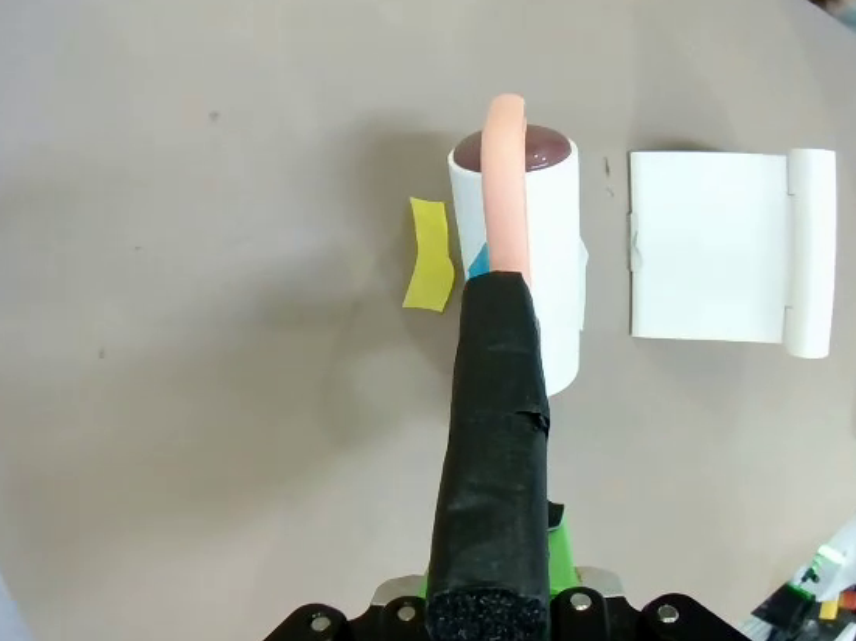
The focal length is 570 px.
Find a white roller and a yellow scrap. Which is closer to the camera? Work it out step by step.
White roller: at (553, 244), depth ≈ 18.1 cm
Yellow scrap: at (429, 255), depth ≈ 23.5 cm
Comparison: 18.1 < 23.5
Closer to the camera: white roller
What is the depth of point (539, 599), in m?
0.091
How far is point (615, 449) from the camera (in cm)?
32.1
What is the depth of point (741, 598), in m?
0.468
